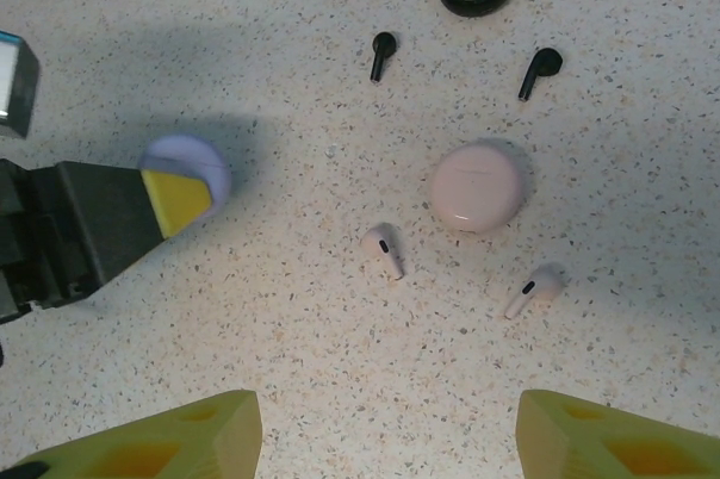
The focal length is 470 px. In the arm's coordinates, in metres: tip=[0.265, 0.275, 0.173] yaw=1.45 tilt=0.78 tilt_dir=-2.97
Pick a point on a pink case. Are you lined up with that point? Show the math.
Pink case: at (477, 188)
Going straight down, the gripper lands at: (472, 389)
Gap right in the image ≈ 0.011 m
Gap up in the image ≈ 0.101 m
Image right, in the arm's axes = (cos(yaw), sin(yaw)) = (cos(1.45), sin(1.45)) = (0.121, 0.993)
Image up, in the arm's axes = (-sin(yaw), cos(yaw)) = (-0.993, 0.121)
Move = gap right × image right + gap up × image up = 0.011 × (0.121, 0.993) + 0.101 × (-0.993, 0.121) = (-0.099, 0.023) m
Goal = tip + move = (0.265, 0.275) + (-0.099, 0.023) = (0.166, 0.298) m
Distance to move = √((-0.099)² + 0.023²) = 0.102 m
Lined up (within 0.02 m)? 0.102 ≥ 0.02, so no
